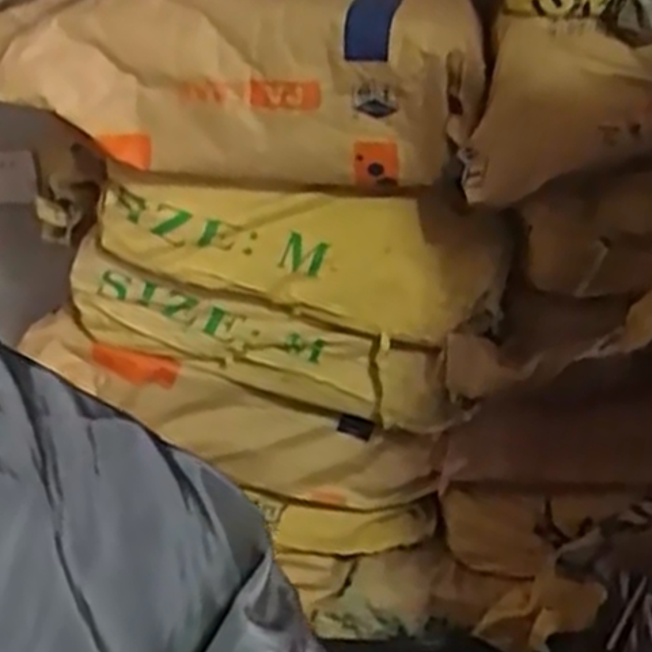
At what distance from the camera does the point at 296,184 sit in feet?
3.742

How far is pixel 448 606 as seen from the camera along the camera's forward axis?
4.613ft

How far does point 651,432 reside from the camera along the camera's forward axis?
1180 mm

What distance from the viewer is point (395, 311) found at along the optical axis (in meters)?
1.155

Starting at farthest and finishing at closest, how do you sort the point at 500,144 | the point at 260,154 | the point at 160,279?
the point at 160,279, the point at 260,154, the point at 500,144

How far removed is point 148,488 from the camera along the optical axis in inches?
11.79

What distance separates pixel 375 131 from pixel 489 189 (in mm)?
138

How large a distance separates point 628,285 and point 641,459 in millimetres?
223

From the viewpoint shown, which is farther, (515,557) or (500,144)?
(515,557)

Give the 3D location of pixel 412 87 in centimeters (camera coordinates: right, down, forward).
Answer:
(8.4, -23.1, 101.0)

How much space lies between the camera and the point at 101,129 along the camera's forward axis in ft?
3.522

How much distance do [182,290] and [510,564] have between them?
54.4 centimetres

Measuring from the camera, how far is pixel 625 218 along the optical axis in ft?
3.411

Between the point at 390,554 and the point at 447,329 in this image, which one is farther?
the point at 390,554

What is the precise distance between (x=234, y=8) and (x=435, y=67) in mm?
210

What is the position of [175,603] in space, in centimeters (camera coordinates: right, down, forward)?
(-4.0, 7.4, 29.0)

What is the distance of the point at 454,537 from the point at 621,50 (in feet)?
2.203

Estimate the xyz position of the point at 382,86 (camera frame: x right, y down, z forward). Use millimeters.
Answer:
(55, -235, 1021)

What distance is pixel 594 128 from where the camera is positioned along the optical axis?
0.962 meters

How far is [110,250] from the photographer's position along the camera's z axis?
123.3cm

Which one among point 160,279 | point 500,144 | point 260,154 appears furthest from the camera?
point 160,279

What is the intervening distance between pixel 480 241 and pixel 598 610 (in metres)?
0.461

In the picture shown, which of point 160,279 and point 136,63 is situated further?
point 160,279
